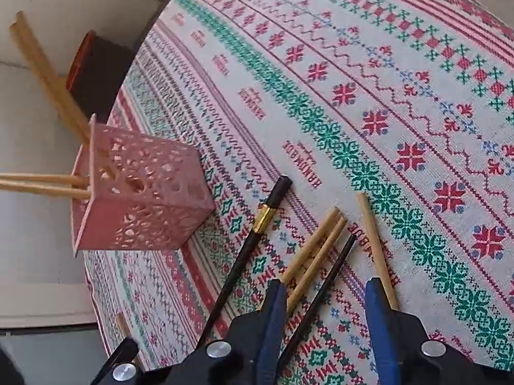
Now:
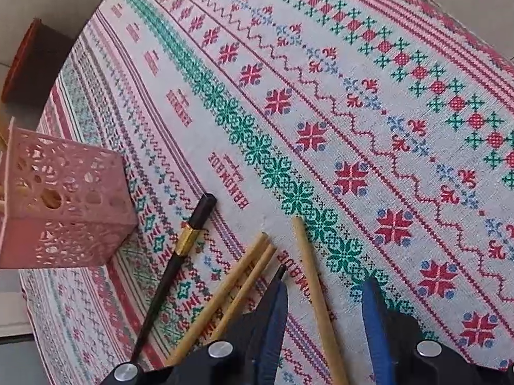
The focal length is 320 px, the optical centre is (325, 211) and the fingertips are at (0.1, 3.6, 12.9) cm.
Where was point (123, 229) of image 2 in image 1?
[200, 214]
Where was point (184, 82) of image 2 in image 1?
[255, 81]
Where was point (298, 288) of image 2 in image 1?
[366, 255]
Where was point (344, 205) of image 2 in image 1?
[406, 180]
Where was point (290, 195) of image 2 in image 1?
[358, 174]
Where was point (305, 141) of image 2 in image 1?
[369, 126]
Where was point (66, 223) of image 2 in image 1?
[147, 207]
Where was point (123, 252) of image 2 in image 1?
[199, 235]
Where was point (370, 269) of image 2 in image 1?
[430, 235]
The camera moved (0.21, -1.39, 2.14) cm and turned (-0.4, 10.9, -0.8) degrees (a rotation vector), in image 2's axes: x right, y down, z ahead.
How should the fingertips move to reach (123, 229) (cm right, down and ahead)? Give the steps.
Same point in image 1: (200, 214)
Lens distortion: too large to triangulate
Depth by eye ≈ 19.0 cm
Right of the camera ≈ -14.1 cm
Down from the camera ≈ 1.3 cm
From the fingertips = (right, down, depth) − fingertips = (-14.1, 1.3, 19.0) − (0.1, 3.6, 12.9) = (-14.2, -2.3, 6.1) cm
Would closing now pinch that exact spot? no
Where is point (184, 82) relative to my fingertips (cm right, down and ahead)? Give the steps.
Same point in image 1: (255, 81)
Lens distortion: too large to triangulate
Depth by eye ≈ 19.0 cm
Right of the camera ≈ -9.6 cm
Down from the camera ≈ -8.8 cm
From the fingertips = (right, down, depth) − fingertips = (-9.6, -8.8, 19.0) − (0.1, 3.6, 12.9) = (-9.7, -12.4, 6.1) cm
Would closing now pinch that exact spot? no
